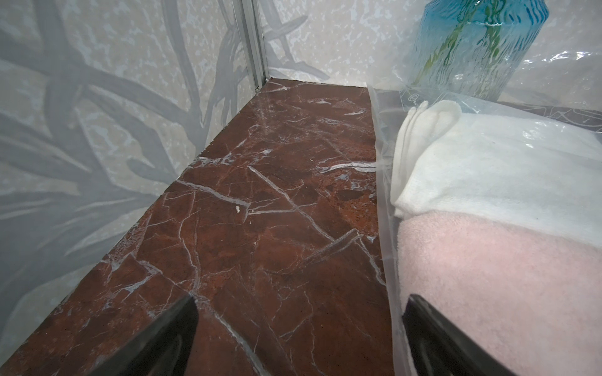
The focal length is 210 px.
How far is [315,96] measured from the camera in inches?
14.69

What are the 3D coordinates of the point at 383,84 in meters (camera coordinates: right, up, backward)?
(0.150, 0.170, -0.375)

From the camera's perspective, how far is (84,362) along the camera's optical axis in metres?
0.150

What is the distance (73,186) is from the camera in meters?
0.209

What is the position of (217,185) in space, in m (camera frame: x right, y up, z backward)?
(-0.099, 0.001, -0.254)

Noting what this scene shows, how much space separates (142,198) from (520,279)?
361 millimetres

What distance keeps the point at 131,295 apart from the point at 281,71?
0.420 metres

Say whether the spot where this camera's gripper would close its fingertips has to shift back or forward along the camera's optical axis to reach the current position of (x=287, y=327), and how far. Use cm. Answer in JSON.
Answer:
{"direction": "forward", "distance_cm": 6.0}

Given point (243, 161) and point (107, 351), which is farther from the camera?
point (243, 161)

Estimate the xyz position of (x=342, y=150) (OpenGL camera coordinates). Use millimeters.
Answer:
(56, 45, -277)

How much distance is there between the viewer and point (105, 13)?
0.679ft

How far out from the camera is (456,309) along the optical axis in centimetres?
11.7

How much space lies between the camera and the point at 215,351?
0.148m

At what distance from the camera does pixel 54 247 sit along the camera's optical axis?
200mm

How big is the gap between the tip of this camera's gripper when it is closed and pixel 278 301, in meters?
0.082

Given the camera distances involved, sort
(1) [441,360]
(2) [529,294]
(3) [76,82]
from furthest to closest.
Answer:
1. (3) [76,82]
2. (2) [529,294]
3. (1) [441,360]

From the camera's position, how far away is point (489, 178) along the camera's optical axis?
0.550 feet

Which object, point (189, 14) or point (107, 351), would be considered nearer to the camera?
point (107, 351)

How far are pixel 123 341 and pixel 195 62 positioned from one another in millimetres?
321

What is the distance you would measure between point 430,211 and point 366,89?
0.283 m

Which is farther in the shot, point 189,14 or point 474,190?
point 189,14

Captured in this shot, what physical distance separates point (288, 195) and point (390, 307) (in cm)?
13.5

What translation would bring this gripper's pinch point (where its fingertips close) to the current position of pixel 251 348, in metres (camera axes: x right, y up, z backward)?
(-0.034, -0.056, -0.053)

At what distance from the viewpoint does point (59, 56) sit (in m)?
0.183

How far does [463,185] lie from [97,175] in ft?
1.158

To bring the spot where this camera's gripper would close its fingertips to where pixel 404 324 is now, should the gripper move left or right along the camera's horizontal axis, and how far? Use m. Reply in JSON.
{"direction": "right", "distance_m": 0.047}

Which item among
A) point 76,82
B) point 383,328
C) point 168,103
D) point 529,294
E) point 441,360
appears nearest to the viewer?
point 441,360
